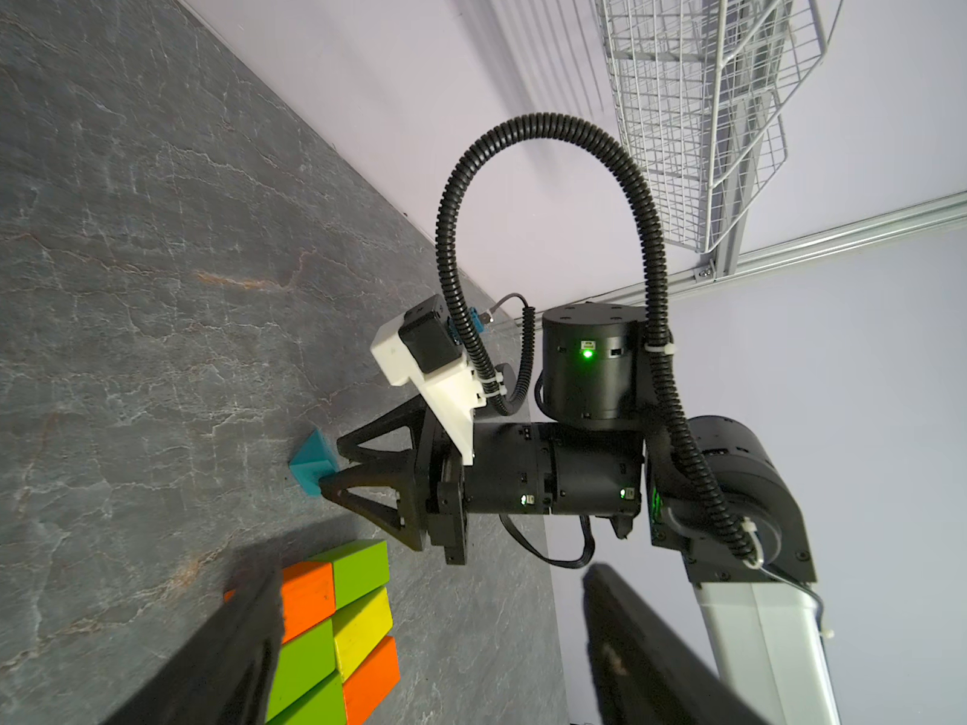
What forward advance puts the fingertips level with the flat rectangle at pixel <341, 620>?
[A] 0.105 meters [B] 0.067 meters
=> [A] 0.105 meters
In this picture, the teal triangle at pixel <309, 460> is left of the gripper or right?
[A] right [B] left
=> [B] left
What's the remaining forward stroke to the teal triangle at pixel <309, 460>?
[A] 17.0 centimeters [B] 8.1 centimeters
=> [A] 17.0 centimeters
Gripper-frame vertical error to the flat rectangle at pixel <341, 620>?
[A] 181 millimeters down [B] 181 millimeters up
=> [A] 181 millimeters down
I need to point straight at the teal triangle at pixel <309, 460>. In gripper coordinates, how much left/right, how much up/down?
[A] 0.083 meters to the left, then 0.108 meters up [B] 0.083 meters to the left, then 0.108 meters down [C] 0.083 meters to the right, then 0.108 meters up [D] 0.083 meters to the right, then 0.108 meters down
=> [B] 0.083 meters to the left, then 0.108 meters down
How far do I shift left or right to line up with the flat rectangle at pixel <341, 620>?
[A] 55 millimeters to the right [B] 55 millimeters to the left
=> [B] 55 millimeters to the left
